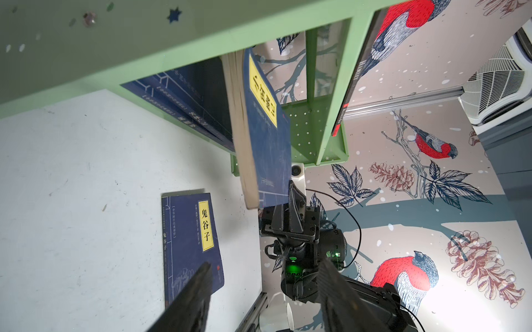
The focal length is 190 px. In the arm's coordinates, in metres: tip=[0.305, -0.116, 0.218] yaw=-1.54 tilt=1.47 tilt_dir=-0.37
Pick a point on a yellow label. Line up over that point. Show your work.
Yellow label: at (207, 243)
Going straight down, the gripper lands: left of the picture
Offset right in the picture ≈ 0.253 m
Offset up in the picture ≈ 0.104 m
Picture right, in the arm's axes = (cos(yaw), sin(yaw)) = (cos(-1.54), sin(-1.54)) = (0.031, -1.000)
Picture up, in the arm's axes = (-sin(yaw), cos(yaw)) = (1.000, 0.031)
Move = offset right · picture right + offset up · picture up = 0.253 · (0.031, -1.000) + 0.104 · (1.000, 0.031) = (0.112, -0.250) m
New position = tip + move = (0.305, -0.116) + (0.112, -0.250) = (0.417, -0.366) m
Length of the move = √(0.112² + (-0.250)²) = 0.274 m
Lined up to begin with (within 0.02 m)? 0.274 ≥ 0.02, so no
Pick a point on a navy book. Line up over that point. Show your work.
Navy book: at (191, 248)
Going straight down, the gripper lands: left of the picture
Offset right in the picture ≈ 0.212 m
Offset up in the picture ≈ 0.086 m
Picture right, in the arm's axes = (cos(yaw), sin(yaw)) = (cos(-1.54), sin(-1.54)) = (0.031, -1.000)
Picture up, in the arm's axes = (-sin(yaw), cos(yaw)) = (1.000, 0.031)
Move = offset right · picture right + offset up · picture up = 0.212 · (0.031, -1.000) + 0.086 · (1.000, 0.031) = (0.093, -0.209) m
New position = tip + move = (0.305, -0.116) + (0.093, -0.209) = (0.398, -0.325) m
Length of the move = √(0.093² + (-0.209)²) = 0.229 m
Lined up to begin with (within 0.02 m)? 0.229 ≥ 0.02, so no
